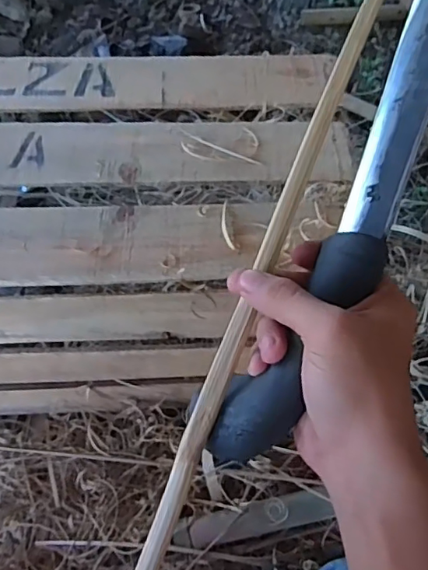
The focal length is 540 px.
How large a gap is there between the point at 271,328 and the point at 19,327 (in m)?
0.396

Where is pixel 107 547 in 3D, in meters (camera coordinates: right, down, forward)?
(-0.131, 0.328, 0.681)

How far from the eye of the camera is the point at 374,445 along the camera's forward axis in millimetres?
242

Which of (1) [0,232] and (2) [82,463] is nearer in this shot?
(1) [0,232]

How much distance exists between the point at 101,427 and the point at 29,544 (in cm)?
17.3

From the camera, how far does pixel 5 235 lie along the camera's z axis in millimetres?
564

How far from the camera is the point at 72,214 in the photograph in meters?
0.575

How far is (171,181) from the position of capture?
1.936 ft

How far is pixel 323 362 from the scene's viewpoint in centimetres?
24.5

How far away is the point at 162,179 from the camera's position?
592 millimetres

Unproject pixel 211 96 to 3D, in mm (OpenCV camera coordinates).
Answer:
(-2, -230, 671)

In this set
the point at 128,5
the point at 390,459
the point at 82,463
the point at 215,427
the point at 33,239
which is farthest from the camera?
the point at 128,5

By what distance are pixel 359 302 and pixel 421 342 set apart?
1.709 ft

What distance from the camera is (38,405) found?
77.8 cm

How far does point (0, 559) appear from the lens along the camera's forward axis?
2.390 ft

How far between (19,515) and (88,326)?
1.079 feet

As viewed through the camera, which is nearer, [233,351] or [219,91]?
[233,351]

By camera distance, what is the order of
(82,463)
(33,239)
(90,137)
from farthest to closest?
(82,463) > (90,137) > (33,239)

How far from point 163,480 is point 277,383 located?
0.496 meters

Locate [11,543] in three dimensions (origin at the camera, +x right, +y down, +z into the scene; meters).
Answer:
(-0.268, 0.345, 0.737)

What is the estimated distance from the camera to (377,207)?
29.7 centimetres

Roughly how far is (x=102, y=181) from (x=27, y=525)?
18.67 inches

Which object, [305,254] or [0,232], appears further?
[0,232]
